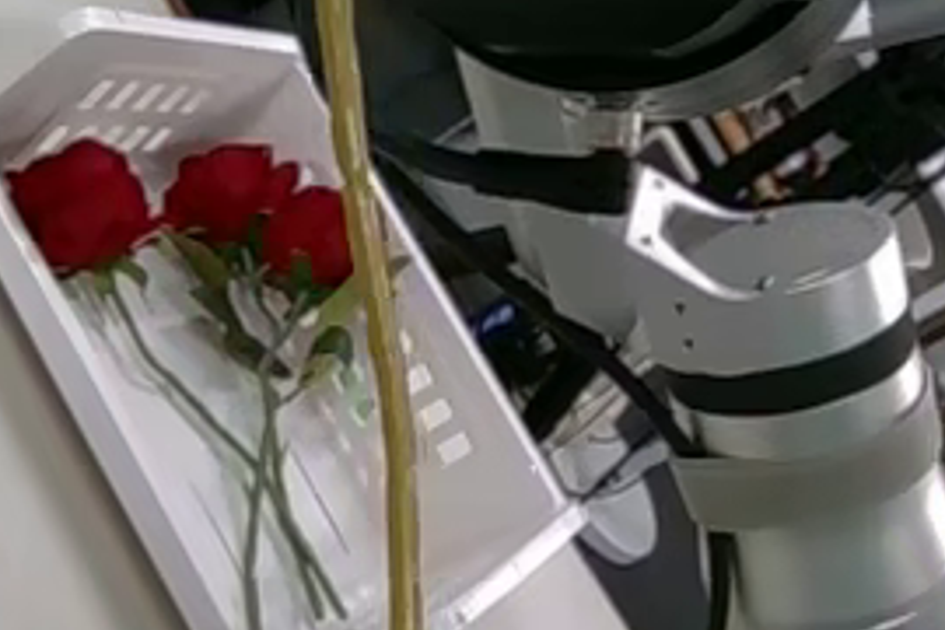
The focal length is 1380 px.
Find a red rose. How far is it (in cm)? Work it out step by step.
Position in the image: (89, 201)
Edge pixels: (32, 233), (138, 180)
Apparent span = √((138 − 32)² + (233 − 180)²) = 119 px
Physical span ≈ 6.2 cm
Depth = focal length × physical span ÷ apparent span = 1380 × 6.2 ÷ 119 = 71.9 cm
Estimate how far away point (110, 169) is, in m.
0.718
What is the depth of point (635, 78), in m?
0.234
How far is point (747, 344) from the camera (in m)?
0.334
